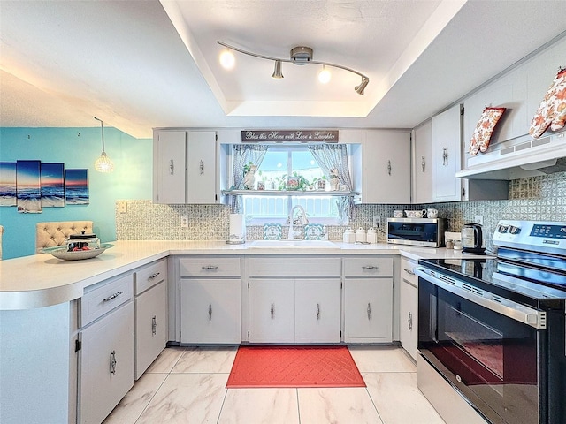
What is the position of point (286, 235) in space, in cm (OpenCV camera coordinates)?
(4, 26, 315)

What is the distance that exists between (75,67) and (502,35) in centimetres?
230

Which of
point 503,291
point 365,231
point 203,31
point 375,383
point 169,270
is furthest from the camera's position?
point 365,231

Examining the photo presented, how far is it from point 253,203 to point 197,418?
2041 mm

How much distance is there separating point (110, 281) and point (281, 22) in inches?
67.2

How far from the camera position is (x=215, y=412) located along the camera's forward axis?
1.73m

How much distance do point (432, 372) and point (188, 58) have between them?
2.36m

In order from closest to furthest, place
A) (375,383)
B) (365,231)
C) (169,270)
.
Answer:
1. (375,383)
2. (169,270)
3. (365,231)

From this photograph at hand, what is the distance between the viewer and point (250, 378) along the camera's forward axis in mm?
2059

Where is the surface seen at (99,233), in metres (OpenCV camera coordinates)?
(-2.07, 0.24, 3.22)

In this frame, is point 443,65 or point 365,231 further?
point 365,231

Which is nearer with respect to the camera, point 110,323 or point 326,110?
point 110,323

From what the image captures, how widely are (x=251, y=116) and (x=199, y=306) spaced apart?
1737 mm

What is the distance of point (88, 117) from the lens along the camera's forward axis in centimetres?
292

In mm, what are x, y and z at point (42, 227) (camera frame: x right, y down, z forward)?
(-2559, 165, 3047)

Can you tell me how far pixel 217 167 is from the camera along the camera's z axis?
2.86m

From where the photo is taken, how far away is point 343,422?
5.41 ft

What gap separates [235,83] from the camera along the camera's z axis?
2229 mm

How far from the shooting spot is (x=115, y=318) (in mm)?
1675

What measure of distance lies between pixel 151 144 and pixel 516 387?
352cm

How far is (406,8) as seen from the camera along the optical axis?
141 centimetres

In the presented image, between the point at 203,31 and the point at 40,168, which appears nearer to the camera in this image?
the point at 203,31

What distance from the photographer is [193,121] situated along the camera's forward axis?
2670mm
